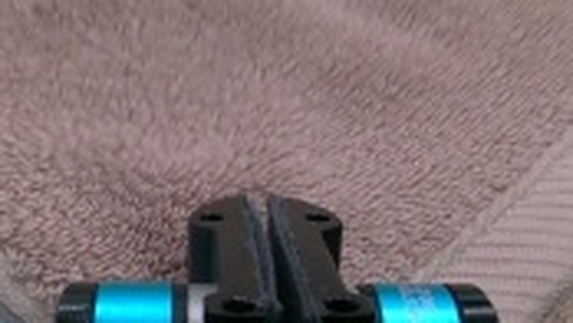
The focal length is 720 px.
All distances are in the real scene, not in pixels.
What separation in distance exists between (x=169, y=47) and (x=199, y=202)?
49 mm

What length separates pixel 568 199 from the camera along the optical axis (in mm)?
143

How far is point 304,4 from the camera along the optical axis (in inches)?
6.93

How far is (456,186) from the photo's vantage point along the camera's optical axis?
143mm

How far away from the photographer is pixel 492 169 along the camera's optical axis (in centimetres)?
14.9

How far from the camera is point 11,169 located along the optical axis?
12.0 centimetres

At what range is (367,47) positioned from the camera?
6.80 inches

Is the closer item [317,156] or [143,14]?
[317,156]

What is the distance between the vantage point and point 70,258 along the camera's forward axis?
0.108m

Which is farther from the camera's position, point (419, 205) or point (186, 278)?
point (419, 205)

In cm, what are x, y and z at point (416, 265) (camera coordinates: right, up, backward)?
(2.1, -1.7, -12.2)

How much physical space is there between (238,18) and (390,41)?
0.036 m

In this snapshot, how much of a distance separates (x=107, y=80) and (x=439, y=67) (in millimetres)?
77

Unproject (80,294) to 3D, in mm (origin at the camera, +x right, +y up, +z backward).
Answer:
(-25, -16, -83)

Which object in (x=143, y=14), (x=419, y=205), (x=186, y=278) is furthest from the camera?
(x=143, y=14)

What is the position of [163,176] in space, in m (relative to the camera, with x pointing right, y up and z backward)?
(-0.022, -0.003, -0.126)

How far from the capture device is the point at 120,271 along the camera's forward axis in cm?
10.9

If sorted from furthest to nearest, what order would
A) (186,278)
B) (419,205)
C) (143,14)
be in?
1. (143,14)
2. (419,205)
3. (186,278)

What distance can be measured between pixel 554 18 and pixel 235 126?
0.316 ft

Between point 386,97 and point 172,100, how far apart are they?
0.158ft

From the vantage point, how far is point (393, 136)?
0.499ft

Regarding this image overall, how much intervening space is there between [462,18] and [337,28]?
0.033 meters
